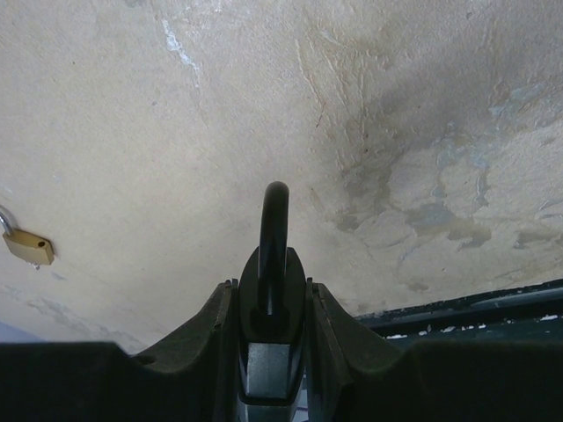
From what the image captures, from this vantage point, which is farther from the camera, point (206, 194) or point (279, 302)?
point (206, 194)

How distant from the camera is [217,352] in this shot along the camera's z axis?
3.04 inches

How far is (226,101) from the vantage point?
17.4 centimetres

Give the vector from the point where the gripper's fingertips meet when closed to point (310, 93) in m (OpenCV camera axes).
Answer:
(0.015, -0.078, 0.014)

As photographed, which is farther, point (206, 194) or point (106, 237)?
point (106, 237)

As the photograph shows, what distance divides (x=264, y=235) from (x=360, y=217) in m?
0.11

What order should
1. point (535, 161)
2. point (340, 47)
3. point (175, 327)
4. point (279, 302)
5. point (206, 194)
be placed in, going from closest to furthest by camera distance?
point (279, 302)
point (340, 47)
point (535, 161)
point (206, 194)
point (175, 327)

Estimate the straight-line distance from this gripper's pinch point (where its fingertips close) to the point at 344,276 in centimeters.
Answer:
13.3

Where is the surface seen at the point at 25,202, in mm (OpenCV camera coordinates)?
(-195, -6, 288)

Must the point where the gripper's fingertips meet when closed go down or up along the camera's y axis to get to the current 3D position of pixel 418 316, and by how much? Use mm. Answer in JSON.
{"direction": "down", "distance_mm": 54}

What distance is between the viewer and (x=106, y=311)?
455mm

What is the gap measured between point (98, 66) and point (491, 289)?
26.0 centimetres

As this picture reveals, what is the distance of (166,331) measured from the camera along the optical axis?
0.46 meters

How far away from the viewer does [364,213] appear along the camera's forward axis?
0.21 m

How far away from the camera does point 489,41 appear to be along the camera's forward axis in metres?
0.13

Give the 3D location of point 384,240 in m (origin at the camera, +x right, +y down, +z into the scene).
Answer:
(0.062, 0.018, 0.229)

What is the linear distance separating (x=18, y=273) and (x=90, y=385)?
47.4 cm

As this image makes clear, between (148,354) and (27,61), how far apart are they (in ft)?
0.57

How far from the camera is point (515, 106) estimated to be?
14.7cm

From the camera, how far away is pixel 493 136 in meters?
0.16

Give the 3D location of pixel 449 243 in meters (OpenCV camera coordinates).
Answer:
(0.096, 0.019, 0.219)

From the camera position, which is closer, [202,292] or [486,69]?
[486,69]

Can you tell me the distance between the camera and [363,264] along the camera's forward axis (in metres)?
0.25

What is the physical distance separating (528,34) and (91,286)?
0.41m

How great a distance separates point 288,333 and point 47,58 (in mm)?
166

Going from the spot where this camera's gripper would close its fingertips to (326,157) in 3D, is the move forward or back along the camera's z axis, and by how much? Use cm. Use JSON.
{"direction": "forward", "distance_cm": 4.0}

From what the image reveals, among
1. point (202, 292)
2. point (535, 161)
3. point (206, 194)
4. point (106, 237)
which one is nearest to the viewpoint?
point (535, 161)
